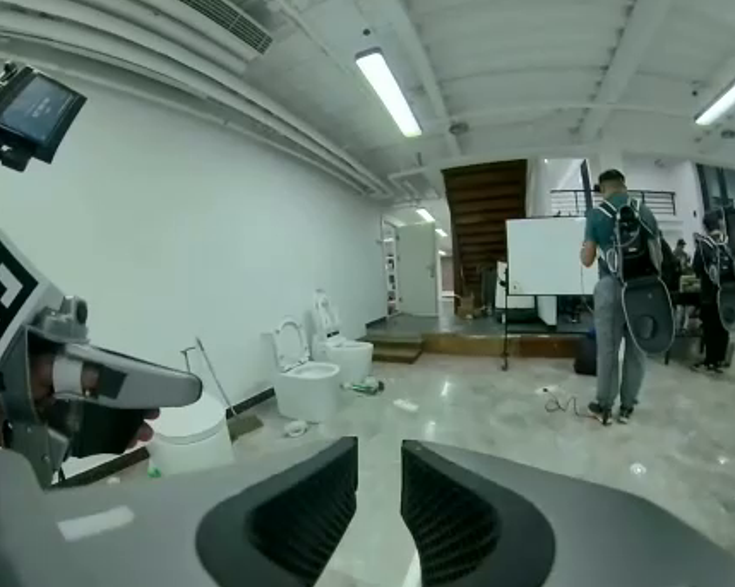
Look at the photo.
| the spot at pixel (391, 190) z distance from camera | 4.01 meters |
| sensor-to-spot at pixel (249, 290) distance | 2.20 meters |
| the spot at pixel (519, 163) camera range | 3.23 meters |
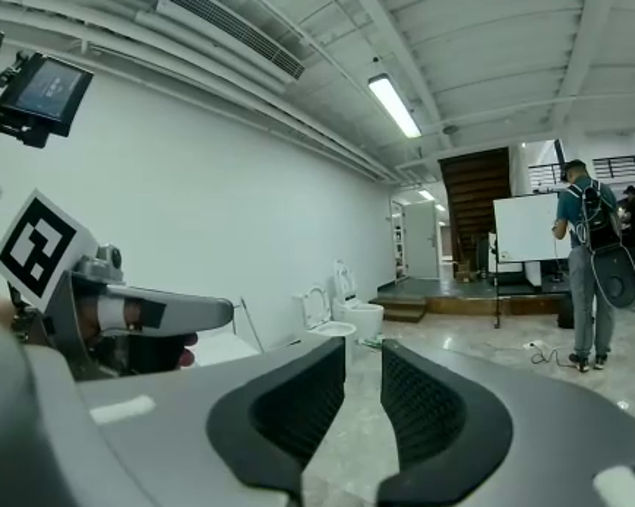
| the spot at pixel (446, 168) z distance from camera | 3.41 meters |
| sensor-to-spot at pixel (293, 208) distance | 2.60 meters |
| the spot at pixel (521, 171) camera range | 2.35 meters |
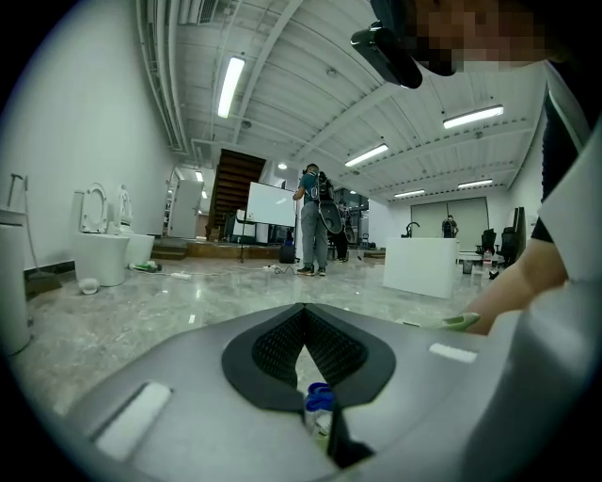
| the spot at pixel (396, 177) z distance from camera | 4.10 meters |
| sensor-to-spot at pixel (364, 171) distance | 3.83 meters |
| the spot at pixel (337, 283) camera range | 1.55 meters |
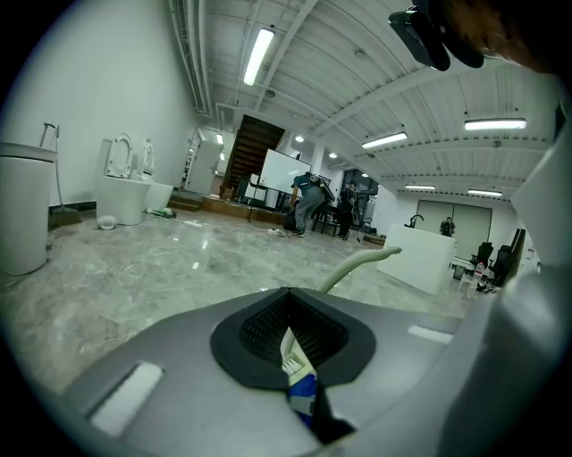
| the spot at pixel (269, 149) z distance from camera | 2.73 meters |
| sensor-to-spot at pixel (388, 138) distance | 2.23 meters |
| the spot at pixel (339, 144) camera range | 3.66 meters |
